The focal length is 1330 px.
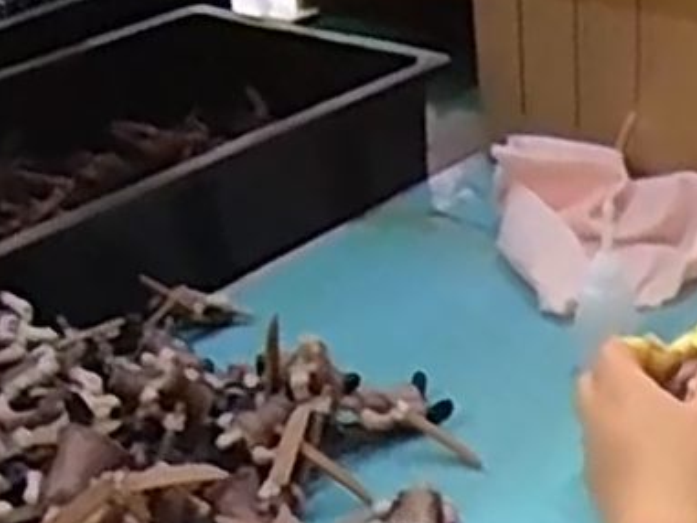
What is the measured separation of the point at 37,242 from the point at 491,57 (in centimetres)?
34.5

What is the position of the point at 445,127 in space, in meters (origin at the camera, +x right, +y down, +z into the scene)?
(0.101, -0.140, 1.390)

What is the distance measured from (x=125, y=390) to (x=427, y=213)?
33.9 centimetres

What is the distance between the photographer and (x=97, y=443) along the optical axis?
21.83 inches

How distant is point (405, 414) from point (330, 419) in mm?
41

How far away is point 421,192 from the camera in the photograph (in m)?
0.968

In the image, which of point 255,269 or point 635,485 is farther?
point 255,269

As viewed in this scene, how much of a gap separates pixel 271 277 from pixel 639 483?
37.6cm

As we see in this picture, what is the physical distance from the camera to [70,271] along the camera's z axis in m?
0.763

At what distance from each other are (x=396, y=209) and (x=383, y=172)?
0.145ft

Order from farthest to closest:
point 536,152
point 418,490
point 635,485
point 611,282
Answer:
point 536,152
point 611,282
point 418,490
point 635,485

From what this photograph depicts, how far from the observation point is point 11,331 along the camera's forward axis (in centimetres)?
66.5

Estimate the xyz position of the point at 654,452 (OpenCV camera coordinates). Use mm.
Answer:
(124, 77, 531)

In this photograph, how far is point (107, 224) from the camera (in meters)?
0.780

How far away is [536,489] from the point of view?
0.634 meters

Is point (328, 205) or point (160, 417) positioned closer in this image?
point (160, 417)

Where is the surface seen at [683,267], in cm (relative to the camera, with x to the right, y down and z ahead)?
(19.4, 0.4, 76.5)

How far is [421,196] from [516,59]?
12.7cm

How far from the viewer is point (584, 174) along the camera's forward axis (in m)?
0.825

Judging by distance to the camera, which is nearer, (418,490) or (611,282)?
(418,490)

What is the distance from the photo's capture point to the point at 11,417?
603 mm

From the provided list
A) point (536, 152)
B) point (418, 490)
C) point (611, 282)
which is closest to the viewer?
point (418, 490)

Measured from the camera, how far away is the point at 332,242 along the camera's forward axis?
0.900 m
